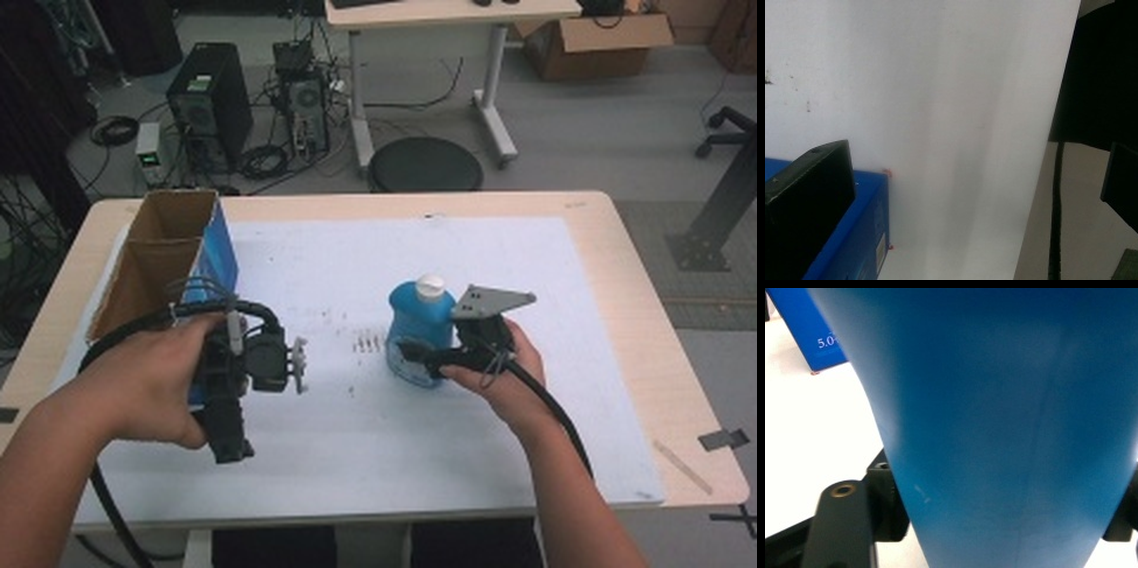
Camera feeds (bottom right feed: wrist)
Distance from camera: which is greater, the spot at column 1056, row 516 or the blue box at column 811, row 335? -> The blue box at column 811, row 335.
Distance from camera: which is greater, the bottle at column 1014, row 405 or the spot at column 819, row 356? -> The spot at column 819, row 356.
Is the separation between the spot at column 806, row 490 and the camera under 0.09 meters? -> No.
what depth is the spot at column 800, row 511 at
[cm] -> 18.0 centimeters.
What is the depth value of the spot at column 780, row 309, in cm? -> 26.5 centimeters.
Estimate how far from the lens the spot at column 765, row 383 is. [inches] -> 12.1 inches.
